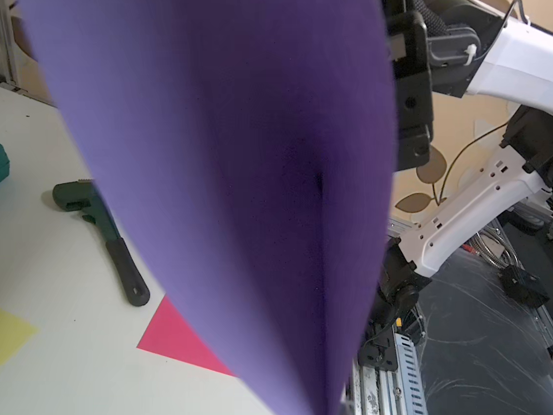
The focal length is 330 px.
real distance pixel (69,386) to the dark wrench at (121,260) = 15.6 cm
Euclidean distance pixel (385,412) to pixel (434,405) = 9.5 cm
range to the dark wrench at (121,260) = 48.9 cm
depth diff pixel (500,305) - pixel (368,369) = 19.9 cm
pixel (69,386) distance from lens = 37.9 cm
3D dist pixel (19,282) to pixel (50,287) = 3.1 cm
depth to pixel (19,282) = 44.8 cm
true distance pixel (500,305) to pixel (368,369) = 42.9 cm
